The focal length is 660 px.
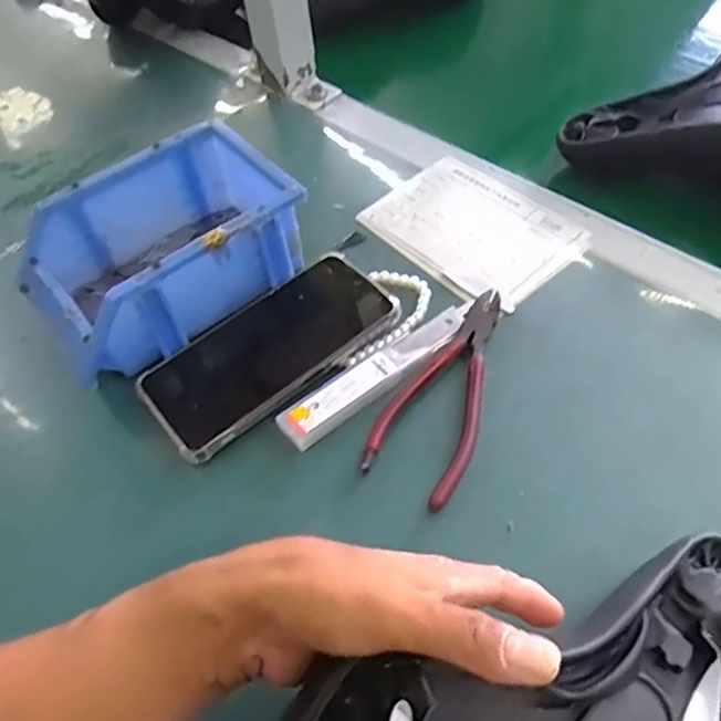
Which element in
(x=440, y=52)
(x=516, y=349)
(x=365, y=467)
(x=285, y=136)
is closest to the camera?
(x=365, y=467)

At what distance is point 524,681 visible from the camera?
218 mm

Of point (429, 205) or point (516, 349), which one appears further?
point (429, 205)

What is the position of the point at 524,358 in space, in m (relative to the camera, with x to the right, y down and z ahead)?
(0.103, -0.001, 0.419)

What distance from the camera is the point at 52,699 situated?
0.790 feet

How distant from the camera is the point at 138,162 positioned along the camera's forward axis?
0.47 meters

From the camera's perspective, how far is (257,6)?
0.59 m

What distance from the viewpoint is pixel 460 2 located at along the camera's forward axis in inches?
32.29

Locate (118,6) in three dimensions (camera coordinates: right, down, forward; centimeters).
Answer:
(-28.8, -42.2, 79.2)

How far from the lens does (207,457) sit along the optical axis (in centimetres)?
39.6

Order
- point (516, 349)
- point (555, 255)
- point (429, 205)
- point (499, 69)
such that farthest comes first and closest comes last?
1. point (499, 69)
2. point (429, 205)
3. point (555, 255)
4. point (516, 349)

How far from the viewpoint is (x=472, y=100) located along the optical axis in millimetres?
1019

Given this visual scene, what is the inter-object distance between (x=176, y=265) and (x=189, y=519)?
15.2cm

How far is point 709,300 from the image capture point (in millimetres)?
445

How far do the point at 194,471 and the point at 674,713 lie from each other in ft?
0.89

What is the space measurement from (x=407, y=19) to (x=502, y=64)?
0.840ft

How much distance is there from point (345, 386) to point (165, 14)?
624 millimetres

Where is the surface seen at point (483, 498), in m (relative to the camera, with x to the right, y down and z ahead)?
(0.068, 0.076, 0.369)

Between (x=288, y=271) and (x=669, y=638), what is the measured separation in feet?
1.03

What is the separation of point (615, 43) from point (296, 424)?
2.853ft

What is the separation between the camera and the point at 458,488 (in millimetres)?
374

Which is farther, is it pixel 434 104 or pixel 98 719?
pixel 434 104

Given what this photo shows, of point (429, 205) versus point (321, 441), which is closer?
point (321, 441)
